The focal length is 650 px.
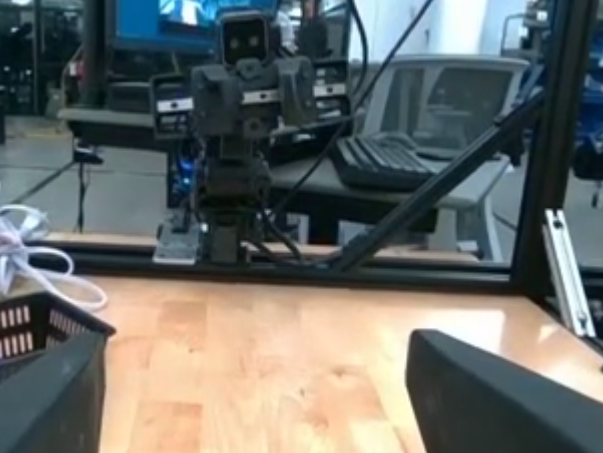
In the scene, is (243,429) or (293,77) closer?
(243,429)

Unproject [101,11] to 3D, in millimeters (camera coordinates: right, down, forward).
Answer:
(-350, -377, 1097)

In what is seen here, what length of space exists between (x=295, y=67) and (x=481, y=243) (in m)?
0.635

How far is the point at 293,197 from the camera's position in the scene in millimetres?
1085

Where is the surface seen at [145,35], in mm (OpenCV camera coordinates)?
(-297, -362, 1202)

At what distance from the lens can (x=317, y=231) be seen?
1.098 meters

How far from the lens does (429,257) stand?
89.4cm

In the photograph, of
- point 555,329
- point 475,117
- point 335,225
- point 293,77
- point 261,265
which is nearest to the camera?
point 293,77

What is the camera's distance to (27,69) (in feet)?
16.547

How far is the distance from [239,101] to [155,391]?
26.3cm

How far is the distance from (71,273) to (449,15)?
4.534m

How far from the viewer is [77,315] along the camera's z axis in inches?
19.68

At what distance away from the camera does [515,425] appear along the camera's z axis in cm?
8.1

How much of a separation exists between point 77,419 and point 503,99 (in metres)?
1.933

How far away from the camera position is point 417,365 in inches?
4.21

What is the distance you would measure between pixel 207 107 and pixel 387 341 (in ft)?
0.919

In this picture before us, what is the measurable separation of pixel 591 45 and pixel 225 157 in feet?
1.357

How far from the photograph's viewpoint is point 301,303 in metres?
0.722

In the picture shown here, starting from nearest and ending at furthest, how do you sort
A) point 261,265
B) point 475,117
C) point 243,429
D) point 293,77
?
point 243,429, point 293,77, point 261,265, point 475,117

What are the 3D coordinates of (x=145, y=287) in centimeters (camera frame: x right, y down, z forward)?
(-18.0, 7.0, 72.3)

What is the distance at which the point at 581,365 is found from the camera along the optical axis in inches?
25.02

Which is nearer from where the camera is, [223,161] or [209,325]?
[209,325]
